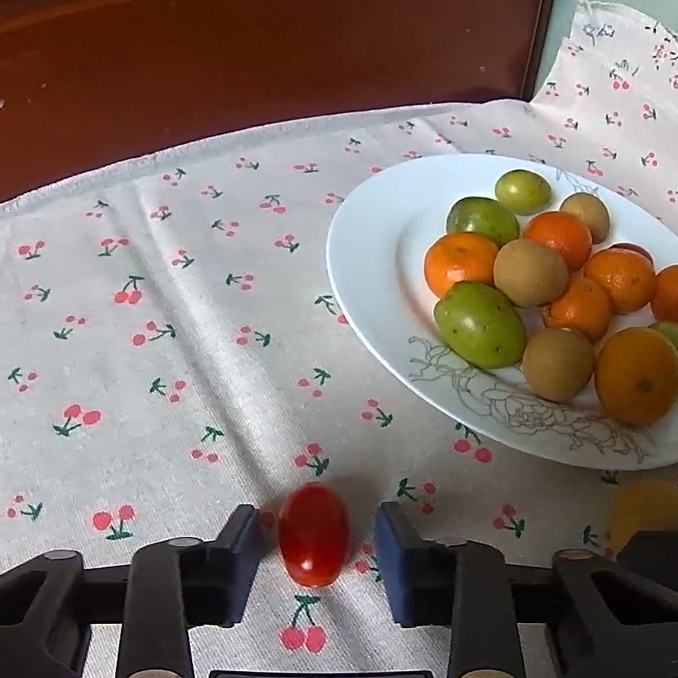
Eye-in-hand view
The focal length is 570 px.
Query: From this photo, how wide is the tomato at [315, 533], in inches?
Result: I'd estimate 0.8 inches.
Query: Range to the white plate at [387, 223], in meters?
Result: 0.259 meters from the camera.
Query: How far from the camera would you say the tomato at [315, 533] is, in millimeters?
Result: I'd say 154 millimeters.
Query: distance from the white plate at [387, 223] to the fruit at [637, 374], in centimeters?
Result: Roughly 13.6 centimeters in a straight line.
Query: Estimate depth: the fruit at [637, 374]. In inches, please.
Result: Maybe 6.8 inches.
